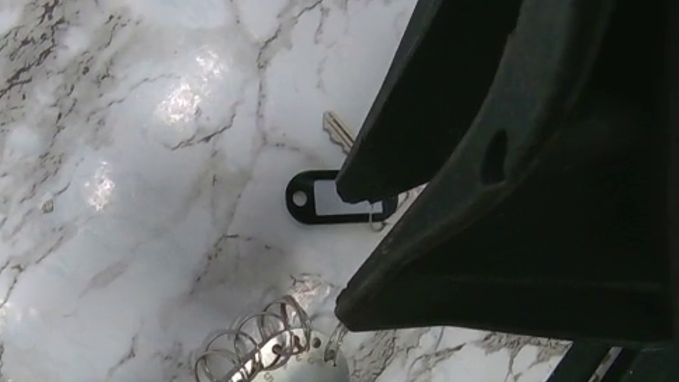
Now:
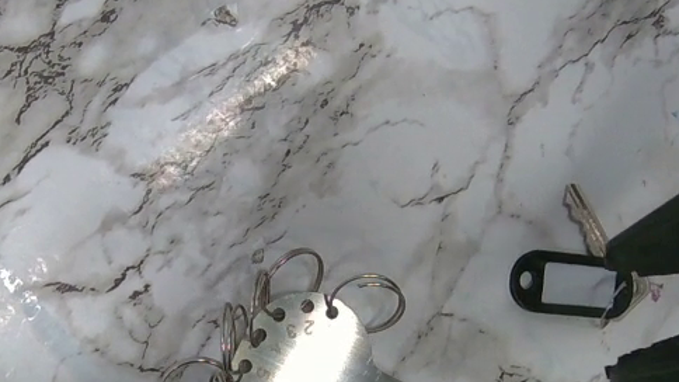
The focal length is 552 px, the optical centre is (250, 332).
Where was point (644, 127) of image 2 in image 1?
[386, 56]
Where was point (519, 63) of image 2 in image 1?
[260, 16]
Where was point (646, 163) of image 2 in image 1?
hidden
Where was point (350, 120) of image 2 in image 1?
[111, 81]
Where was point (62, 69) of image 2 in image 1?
out of view
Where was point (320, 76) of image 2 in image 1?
[78, 48]
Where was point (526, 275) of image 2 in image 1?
[300, 194]
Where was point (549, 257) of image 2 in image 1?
[316, 176]
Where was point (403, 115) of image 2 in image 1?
[160, 72]
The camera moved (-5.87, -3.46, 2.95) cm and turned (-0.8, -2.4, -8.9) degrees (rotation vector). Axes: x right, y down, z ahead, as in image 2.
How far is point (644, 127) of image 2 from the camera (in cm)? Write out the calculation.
Match in image 1: (386, 56)
Lens distortion: small
Corrected for the turn = (386, 56) rotated by (0.8, 2.4, 8.9) degrees = (454, 69)
Disparity in x = 454 − 644 = -190 px
Pixels from centre = 454 − 250 = 204 px
Depth = (focal length × move right − pixels from centre × move ahead) ÷ disparity = (552 × (-5.87) − 204 × 2.95) ÷ (-190) = (-3240.24 − 601.8) ÷ (-190) = -3842.04 ÷ (-190) = 20.2 cm
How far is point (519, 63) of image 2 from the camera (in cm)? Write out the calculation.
Match in image 1: (260, 16)
Lens distortion: small
Corrected for the turn = (260, 16) rotated by (0.8, 2.4, 8.9) degrees = (333, 12)
Disparity in x = 333 − 519 = -186 px
Pixels from centre = 333 − 250 = 83 px
Depth = (focal length × move right − pixels from centre × move ahead) ÷ disparity = (552 × (-5.87) − 83 × 2.95) ÷ (-186) = (-3240.24 − 244.85) ÷ (-186) = -3485.09 ÷ (-186) = 18.7 cm
